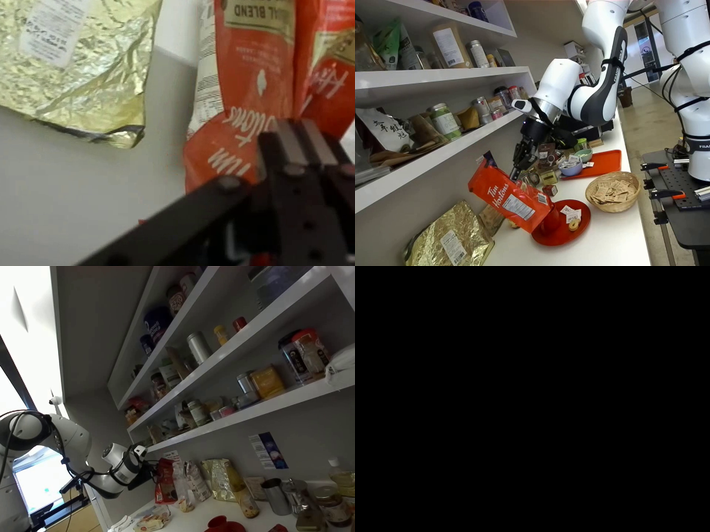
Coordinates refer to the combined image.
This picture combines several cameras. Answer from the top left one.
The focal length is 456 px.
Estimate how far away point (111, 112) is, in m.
0.54
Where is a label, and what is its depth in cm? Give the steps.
Pixel: (56, 17)
Edge pixels: (34, 6), (82, 25)
Size in pixels = √((82 − 34)² + (25 − 6)²) = 52 px
Real size ≈ 5.5 cm
Depth = focal length × real size / size in pixels = 456 × 5.5 / 52 = 48.2 cm
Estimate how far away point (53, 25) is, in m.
0.51
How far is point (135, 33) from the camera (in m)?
0.57
